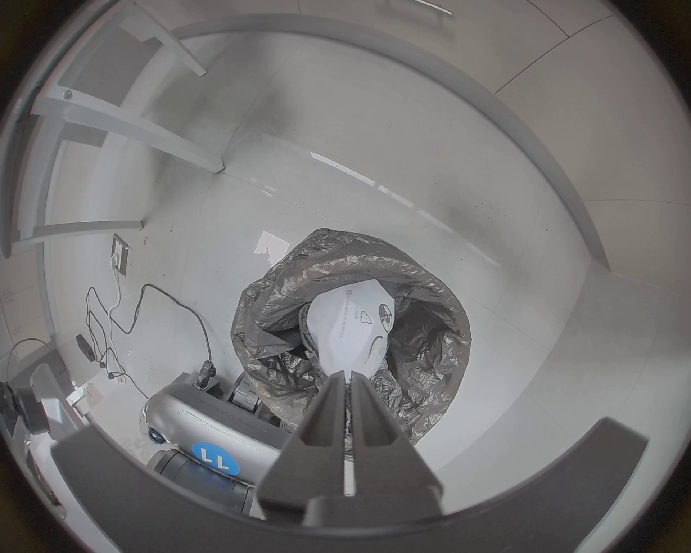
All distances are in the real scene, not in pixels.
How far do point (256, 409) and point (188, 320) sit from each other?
30.9cm

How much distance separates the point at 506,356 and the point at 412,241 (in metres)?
0.53

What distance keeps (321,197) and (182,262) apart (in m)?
0.40

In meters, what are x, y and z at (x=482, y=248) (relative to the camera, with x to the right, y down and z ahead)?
(0.337, -0.068, 0.394)

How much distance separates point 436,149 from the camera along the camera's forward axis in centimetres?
34.6

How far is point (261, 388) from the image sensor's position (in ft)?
0.53

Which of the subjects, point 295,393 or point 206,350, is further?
point 206,350

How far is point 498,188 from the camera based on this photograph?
0.36 m

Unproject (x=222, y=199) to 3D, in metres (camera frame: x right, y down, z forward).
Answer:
(-0.281, -0.177, 0.363)

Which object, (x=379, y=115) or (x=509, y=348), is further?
(x=509, y=348)

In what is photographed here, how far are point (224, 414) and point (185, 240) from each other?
409mm

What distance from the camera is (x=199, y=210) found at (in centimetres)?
36.5

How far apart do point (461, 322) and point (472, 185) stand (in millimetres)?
380

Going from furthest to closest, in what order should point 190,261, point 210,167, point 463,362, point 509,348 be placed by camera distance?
point 509,348 > point 190,261 > point 210,167 > point 463,362

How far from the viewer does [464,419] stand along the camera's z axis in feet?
1.74

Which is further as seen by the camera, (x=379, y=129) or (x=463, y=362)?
(x=379, y=129)

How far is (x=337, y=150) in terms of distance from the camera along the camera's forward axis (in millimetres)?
348

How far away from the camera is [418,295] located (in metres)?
0.16

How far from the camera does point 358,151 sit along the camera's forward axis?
348 mm

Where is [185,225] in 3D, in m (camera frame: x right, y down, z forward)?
(-0.400, -0.127, 0.371)

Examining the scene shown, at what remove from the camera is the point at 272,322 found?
0.16m

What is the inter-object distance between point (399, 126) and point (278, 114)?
274 millimetres

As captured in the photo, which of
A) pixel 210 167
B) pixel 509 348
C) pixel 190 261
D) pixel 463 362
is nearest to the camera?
pixel 463 362
